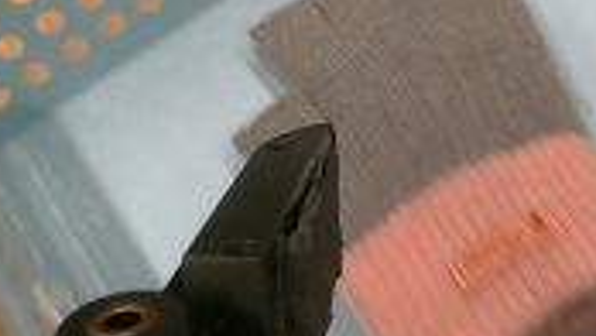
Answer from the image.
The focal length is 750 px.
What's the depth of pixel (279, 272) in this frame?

0.07 m.

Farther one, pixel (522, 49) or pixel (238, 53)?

Pixel (238, 53).

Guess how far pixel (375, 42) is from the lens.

0.25 m.

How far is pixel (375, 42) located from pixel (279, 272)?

0.19 m.

